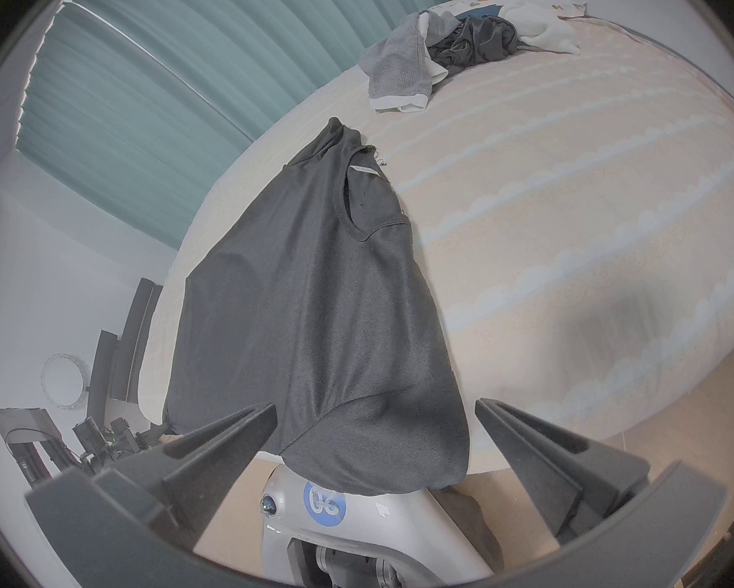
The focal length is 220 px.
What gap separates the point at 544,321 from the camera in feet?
0.35

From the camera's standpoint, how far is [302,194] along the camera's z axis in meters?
0.31

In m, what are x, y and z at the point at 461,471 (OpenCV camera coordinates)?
(0.059, 0.111, 0.107)

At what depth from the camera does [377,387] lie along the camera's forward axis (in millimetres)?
139

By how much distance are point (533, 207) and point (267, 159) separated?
0.74m

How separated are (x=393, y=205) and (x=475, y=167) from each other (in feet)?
0.29

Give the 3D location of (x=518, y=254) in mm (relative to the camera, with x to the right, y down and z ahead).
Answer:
(103, -27, 130)

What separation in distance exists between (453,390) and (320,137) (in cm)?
42.4

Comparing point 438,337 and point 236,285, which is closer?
point 438,337

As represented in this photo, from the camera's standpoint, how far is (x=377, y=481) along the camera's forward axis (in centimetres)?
13.4

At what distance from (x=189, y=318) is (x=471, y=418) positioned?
0.55m

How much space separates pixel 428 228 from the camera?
0.18 meters

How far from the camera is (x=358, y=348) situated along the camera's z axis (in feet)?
0.53

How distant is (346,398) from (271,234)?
271mm

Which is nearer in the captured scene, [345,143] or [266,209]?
[345,143]

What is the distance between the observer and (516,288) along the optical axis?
12.3cm

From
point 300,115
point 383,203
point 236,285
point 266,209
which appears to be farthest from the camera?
point 300,115

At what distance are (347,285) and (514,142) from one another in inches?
8.58

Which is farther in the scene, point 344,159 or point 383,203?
point 344,159

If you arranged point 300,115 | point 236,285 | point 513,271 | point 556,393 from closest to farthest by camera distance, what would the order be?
point 556,393, point 513,271, point 236,285, point 300,115

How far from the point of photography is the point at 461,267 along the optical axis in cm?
15.0

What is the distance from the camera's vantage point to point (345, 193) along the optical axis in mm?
249

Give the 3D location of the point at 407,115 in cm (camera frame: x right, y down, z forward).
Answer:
(6.1, -27.6, 27.9)
